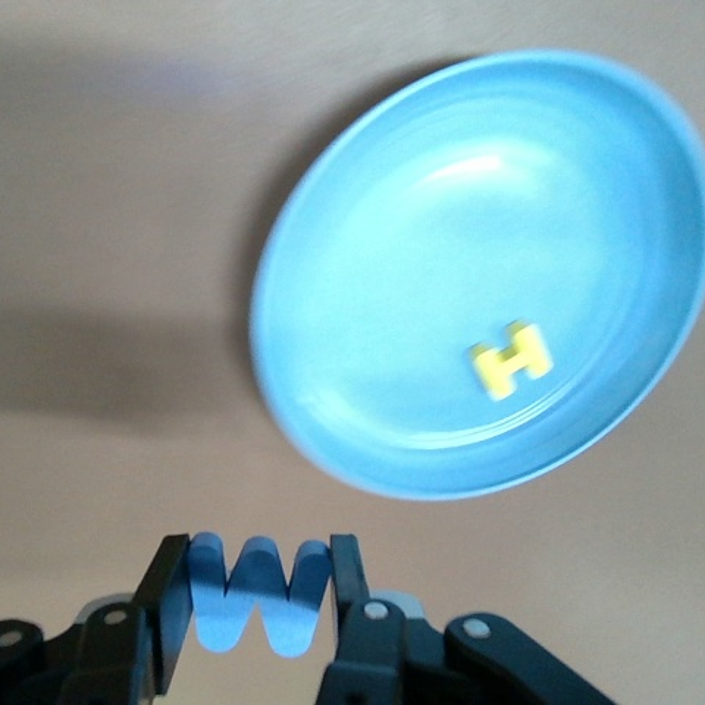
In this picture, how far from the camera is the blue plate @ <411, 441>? It's about 28.1 cm away.
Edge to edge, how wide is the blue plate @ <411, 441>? About 19.4 cm, judging by the image.
